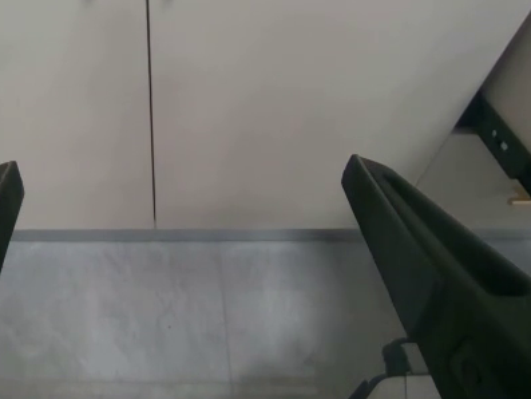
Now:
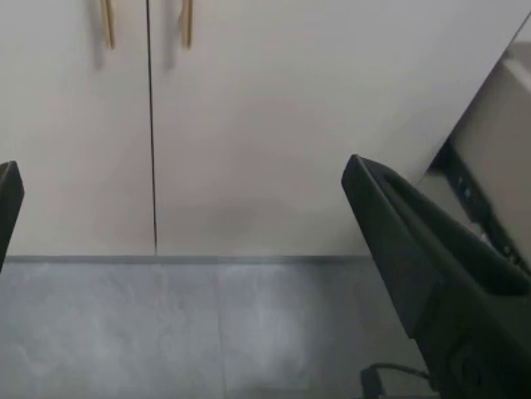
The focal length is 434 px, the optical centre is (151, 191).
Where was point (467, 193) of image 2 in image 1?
[503, 146]
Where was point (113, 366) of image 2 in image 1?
[108, 348]
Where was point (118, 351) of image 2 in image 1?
[114, 332]
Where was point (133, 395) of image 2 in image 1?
[130, 379]
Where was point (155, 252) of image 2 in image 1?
[155, 226]
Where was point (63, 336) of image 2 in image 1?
[55, 317]
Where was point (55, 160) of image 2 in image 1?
[44, 114]
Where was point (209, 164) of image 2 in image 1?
[214, 118]
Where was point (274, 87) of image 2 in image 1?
[288, 23]
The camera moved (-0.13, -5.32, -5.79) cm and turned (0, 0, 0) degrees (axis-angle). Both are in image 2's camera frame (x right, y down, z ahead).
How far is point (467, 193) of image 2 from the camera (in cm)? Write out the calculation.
Match in image 1: (503, 146)
Lens distortion: too large to triangulate
Estimated depth ≈ 56.0 cm
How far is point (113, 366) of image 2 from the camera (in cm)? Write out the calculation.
Match in image 1: (108, 348)
Lens distortion: small
Without the rotation = (108, 348) rotated by (0, 0, 0) degrees = (108, 348)
Shift in y = 348 − 366 = -18 px
Pixels from centre = 348 − 191 = 157 px
Depth = (focal length × move down − pixels from centre × move ahead) / shift = (434 × (-5.32) − 157 × (-5.79)) / (-18) = (-2308.88 − (-909.03)) / (-18) = -1399.85 / (-18) = 77.8 cm
